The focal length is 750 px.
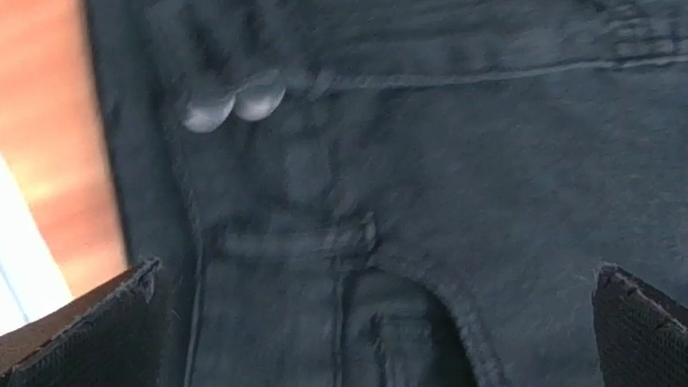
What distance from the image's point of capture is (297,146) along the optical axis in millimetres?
293

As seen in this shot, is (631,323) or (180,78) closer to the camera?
(631,323)

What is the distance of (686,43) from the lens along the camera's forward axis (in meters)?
0.30

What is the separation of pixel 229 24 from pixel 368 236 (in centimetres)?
9.7

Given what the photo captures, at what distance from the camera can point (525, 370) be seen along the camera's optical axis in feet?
1.02

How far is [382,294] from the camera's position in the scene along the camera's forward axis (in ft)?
1.00

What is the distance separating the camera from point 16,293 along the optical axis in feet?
0.97

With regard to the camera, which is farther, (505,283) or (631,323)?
(505,283)

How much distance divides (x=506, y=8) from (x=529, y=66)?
25mm

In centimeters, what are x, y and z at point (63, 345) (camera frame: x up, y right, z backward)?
(-2.1, -3.8, -10.3)

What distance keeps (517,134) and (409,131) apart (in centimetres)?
4.4

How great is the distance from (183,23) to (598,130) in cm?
16.9

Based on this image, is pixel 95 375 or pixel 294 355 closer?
pixel 95 375

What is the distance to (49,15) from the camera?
27.8cm

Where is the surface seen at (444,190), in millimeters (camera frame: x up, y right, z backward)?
(1, 41, -301)

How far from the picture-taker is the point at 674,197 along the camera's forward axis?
12.28 inches

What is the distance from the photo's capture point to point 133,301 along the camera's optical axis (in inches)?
5.13

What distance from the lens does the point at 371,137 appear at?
29.5 cm

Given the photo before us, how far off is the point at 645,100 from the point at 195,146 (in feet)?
0.60

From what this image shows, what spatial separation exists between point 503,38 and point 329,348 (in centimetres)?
14.2

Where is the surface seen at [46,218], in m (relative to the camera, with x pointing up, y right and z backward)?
(-0.009, -0.112, -0.290)
